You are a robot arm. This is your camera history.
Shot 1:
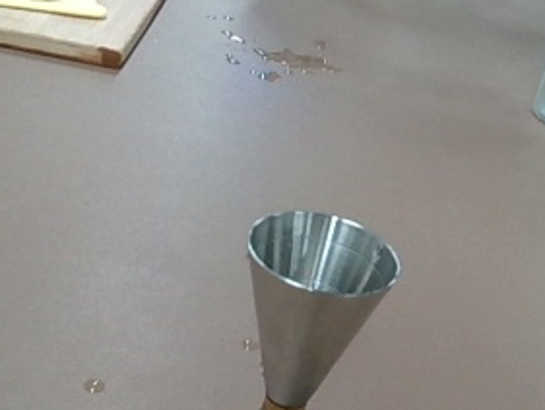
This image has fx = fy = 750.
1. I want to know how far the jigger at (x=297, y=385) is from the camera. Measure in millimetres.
Approximately 242 millimeters
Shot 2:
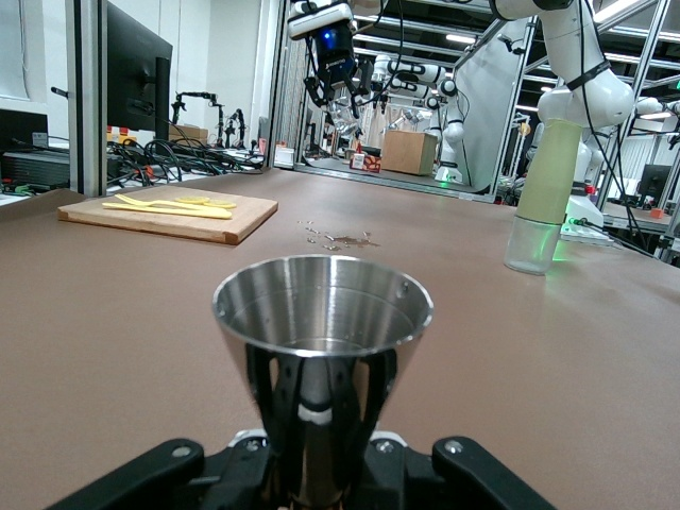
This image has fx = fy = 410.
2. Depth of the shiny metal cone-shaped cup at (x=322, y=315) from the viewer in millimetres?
Approximately 121 millimeters
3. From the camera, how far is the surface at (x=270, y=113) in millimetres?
Approximately 1774 millimeters
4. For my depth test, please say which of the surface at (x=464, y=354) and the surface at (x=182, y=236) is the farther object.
The surface at (x=182, y=236)
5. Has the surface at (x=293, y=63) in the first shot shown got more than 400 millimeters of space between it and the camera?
Yep
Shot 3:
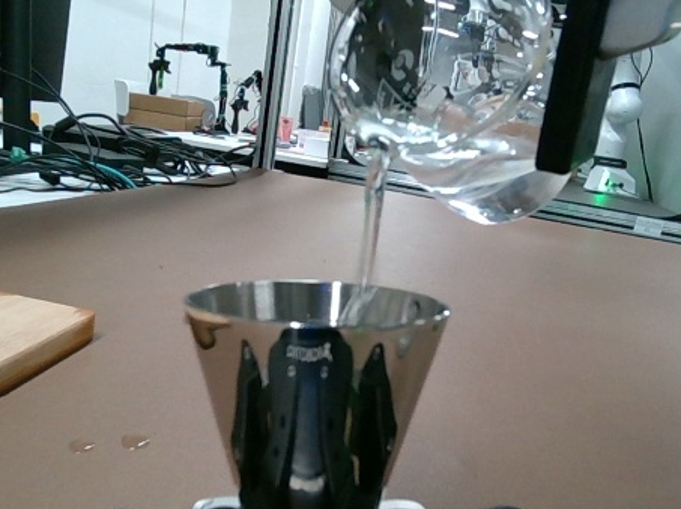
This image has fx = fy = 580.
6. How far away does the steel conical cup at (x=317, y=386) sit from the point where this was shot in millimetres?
Approximately 84 millimeters
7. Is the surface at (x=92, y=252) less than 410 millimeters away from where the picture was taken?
Nope
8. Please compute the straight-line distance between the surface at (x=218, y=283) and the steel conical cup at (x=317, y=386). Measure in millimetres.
Approximately 436 millimeters
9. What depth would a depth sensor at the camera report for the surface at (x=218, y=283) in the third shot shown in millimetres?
Approximately 507 millimeters
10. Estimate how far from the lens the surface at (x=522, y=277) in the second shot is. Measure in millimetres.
Approximately 611 millimeters
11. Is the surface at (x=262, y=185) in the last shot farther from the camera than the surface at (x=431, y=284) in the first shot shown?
Yep
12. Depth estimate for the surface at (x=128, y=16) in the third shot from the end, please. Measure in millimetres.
Approximately 740 millimeters
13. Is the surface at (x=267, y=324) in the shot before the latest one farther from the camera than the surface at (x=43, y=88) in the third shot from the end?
Nope
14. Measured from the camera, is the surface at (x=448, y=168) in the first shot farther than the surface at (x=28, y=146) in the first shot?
Yep
